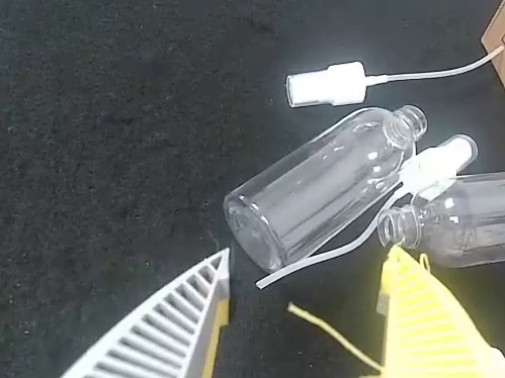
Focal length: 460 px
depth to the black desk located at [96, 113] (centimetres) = 24
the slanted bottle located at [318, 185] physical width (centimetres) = 4
